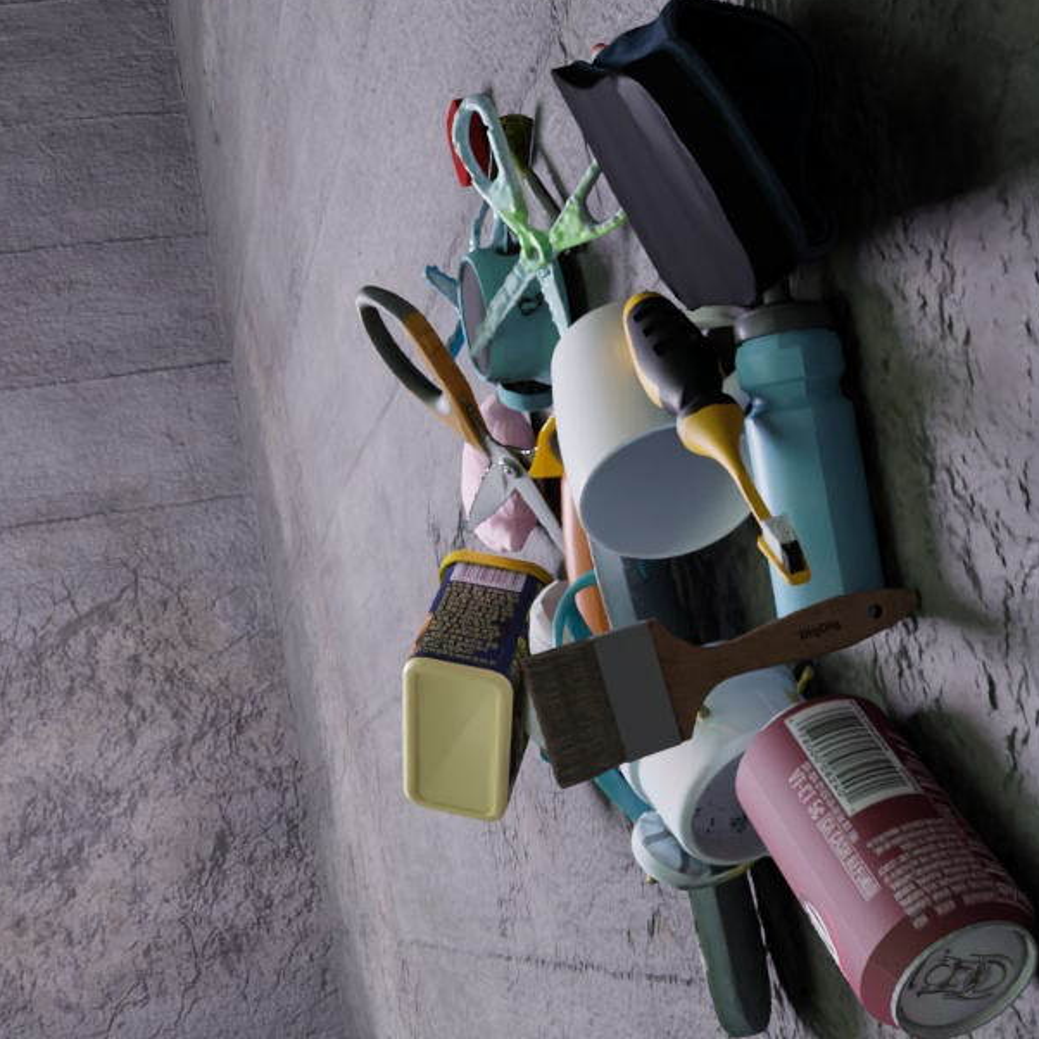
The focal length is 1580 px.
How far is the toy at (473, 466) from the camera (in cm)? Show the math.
Opposite edges: (494, 397), (497, 554)
Real span parallel to the image plane: about 9.8 cm
Span in pixels = sqrt((497 - 494)^2 + (554 - 397)^2) = 157 px
Depth = focal length * real span / span in pixels = 1580 * 9.8 / 157 = 98.6 cm
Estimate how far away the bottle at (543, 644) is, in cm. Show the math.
Opposite edges: (555, 579), (535, 747)
Real span parallel to the image plane: about 10.0 cm
Span in pixels = sqrt((555 - 535)^2 + (747 - 579)^2) = 169 px
Depth = focal length * real span / span in pixels = 1580 * 10.0 / 169 = 93.5 cm
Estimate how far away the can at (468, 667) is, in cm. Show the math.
Opposite edges: (489, 553), (448, 814)
Real span parallel to the image plane: about 16.7 cm
Span in pixels = sqrt((489 - 448)^2 + (814 - 553)^2) = 264 px
Depth = focal length * real span / span in pixels = 1580 * 16.7 / 264 = 99.9 cm
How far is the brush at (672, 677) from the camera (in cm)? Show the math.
Opposite edges: (539, 725), (917, 599)
Real span parallel to the image plane: about 13.7 cm
Span in pixels = sqrt((917 - 539)^2 + (725 - 599)^2) = 398 px
Depth = focal length * real span / span in pixels = 1580 * 13.7 / 398 = 54.4 cm
